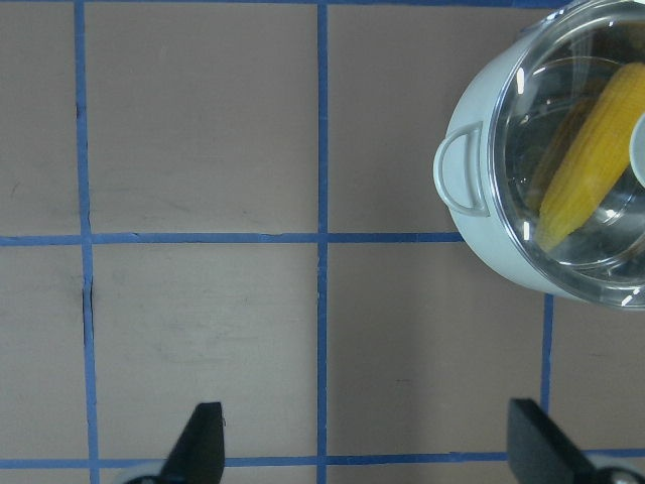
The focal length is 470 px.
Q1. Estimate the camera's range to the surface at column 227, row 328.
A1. 482 millimetres.

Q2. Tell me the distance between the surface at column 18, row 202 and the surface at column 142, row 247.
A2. 131 millimetres.

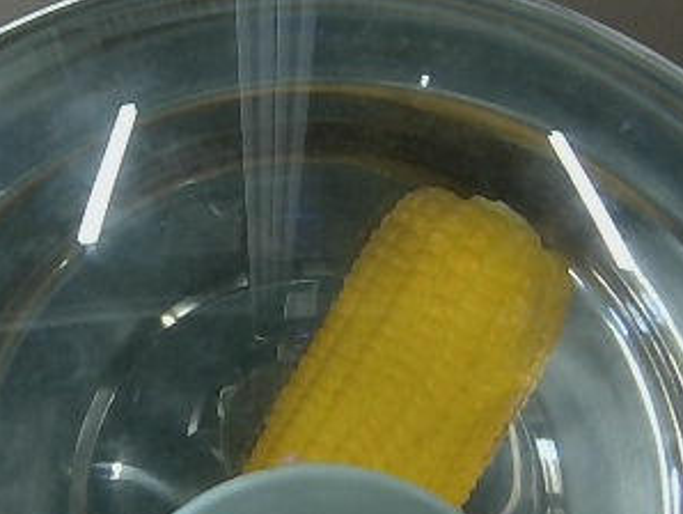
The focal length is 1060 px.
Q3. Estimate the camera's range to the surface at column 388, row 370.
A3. 242 millimetres.

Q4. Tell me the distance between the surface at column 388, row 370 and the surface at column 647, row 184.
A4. 69 millimetres.

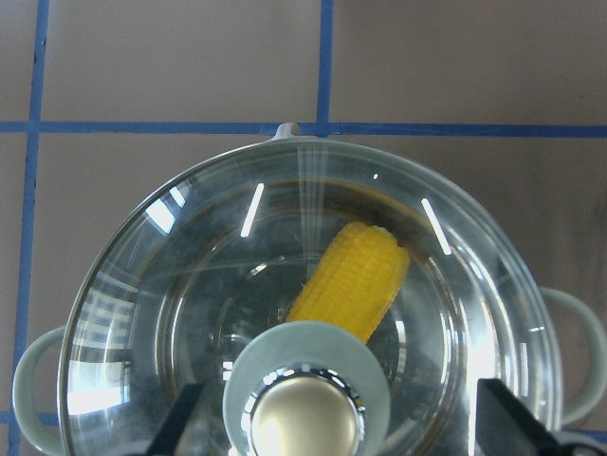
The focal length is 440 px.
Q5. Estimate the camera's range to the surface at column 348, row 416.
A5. 154 millimetres.

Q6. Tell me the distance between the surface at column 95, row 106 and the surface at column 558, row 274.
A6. 398 millimetres.

